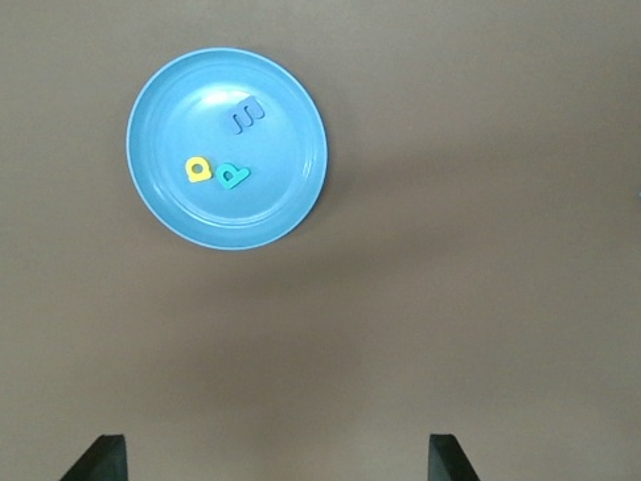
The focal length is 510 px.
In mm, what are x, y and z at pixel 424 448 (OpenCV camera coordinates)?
(130, 260, 632)

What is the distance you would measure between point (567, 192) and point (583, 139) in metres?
0.056

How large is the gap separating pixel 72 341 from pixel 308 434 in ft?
0.989

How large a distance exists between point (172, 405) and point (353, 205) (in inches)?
12.75

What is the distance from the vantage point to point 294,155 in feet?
1.708

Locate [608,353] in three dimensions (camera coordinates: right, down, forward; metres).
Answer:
(0.339, 0.133, 0.601)

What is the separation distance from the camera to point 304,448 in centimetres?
62.9

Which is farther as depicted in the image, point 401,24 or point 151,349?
point 151,349

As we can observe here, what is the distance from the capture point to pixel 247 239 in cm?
53.3

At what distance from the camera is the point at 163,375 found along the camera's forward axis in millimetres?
597

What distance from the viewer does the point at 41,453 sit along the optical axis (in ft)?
2.053

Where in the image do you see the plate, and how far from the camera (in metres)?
(226, 149), 0.520 metres

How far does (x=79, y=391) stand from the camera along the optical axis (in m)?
0.601

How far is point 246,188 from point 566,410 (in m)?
0.467

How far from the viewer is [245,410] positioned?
0.612m

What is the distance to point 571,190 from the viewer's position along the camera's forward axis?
0.544 metres

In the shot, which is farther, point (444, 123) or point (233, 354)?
point (233, 354)

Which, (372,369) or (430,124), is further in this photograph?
(372,369)
